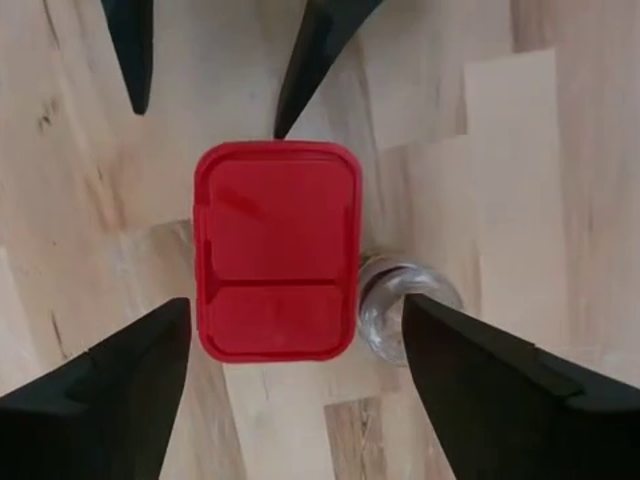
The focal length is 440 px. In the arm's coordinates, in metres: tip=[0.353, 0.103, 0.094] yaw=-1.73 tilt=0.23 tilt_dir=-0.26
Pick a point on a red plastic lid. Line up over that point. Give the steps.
Red plastic lid: at (276, 250)
Spot straight below the gripper: (293, 297)
Offset right in the picture ≈ -0.005 m
Offset up in the picture ≈ 0.014 m
Picture right, in the arm's axes = (cos(yaw), sin(yaw)) = (cos(-1.73), sin(-1.73)) = (-0.159, -0.987)
Picture up, in the arm's axes = (-sin(yaw), cos(yaw)) = (0.987, -0.159)
Move = offset right · picture right + offset up · picture up = -0.005 · (-0.159, -0.987) + 0.014 · (0.987, -0.159) = (0.015, 0.003) m
Target = tip + move = (0.353, 0.103) + (0.015, 0.003) = (0.368, 0.106) m
Distance to move = √(0.015² + 0.003²) = 0.015 m
Already lined up (within 0.02 m)? 0.015 < 0.02, so yes
